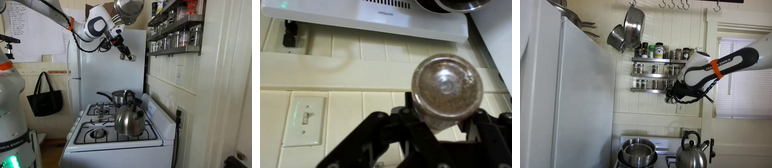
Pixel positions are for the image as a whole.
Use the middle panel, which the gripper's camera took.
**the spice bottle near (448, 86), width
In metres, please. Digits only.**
0.050

